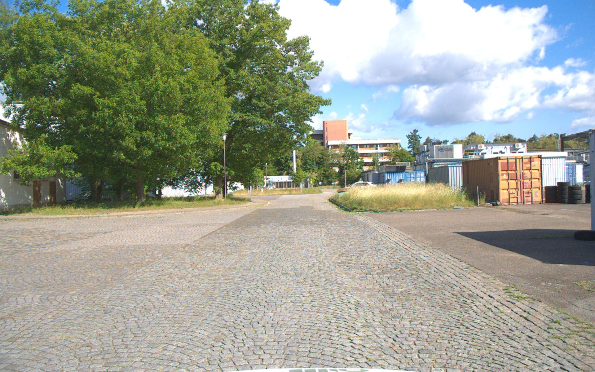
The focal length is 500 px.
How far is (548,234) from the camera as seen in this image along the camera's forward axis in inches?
519

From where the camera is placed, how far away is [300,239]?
14.2 meters

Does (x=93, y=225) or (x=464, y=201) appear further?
(x=464, y=201)

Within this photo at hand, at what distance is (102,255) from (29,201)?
25792mm

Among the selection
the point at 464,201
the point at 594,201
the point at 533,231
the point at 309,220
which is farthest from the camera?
the point at 464,201

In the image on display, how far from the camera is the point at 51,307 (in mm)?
6557

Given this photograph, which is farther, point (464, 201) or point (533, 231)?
point (464, 201)

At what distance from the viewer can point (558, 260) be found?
930cm

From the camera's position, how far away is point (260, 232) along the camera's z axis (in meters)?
16.5

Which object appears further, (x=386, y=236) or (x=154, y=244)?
(x=386, y=236)

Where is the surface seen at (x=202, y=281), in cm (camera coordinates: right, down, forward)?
(-162, 152, 815)

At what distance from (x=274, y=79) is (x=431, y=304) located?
35.7 metres

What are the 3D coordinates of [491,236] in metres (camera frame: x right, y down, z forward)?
(5.33, 1.42, 14.07)

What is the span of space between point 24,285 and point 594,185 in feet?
42.1

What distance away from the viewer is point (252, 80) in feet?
131

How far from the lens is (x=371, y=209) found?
2782 centimetres

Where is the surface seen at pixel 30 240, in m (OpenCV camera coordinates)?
(-8.62, 1.75, 15.87)

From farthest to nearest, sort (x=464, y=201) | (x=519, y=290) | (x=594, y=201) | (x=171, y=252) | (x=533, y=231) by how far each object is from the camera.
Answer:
1. (x=464, y=201)
2. (x=533, y=231)
3. (x=594, y=201)
4. (x=171, y=252)
5. (x=519, y=290)

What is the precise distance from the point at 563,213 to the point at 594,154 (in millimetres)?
9128

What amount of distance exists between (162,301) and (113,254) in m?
5.49

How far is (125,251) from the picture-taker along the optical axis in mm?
12094

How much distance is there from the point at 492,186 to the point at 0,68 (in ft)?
96.5

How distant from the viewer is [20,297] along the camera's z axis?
708cm
